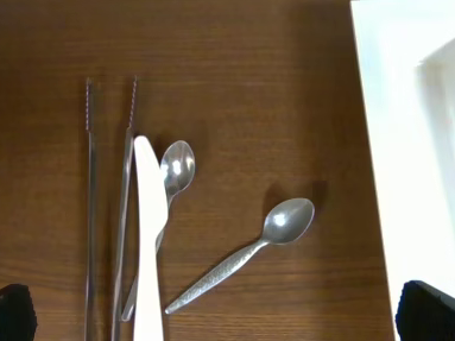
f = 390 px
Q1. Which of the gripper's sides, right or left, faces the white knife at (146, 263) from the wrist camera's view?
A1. Left

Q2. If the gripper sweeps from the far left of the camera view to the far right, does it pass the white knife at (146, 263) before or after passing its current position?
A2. Before

